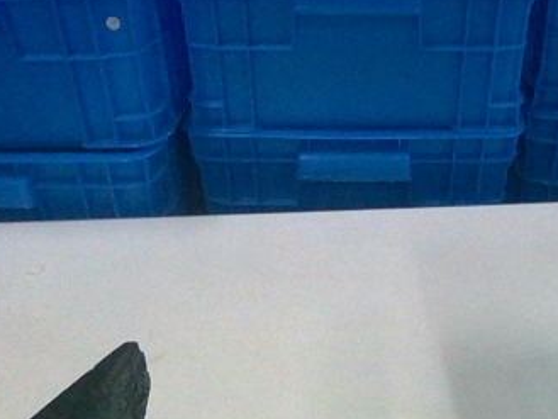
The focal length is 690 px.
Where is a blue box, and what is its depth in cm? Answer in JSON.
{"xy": [379, 36], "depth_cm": 57.9}
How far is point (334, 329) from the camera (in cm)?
47.1
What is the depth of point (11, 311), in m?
0.488
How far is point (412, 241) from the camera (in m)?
0.562
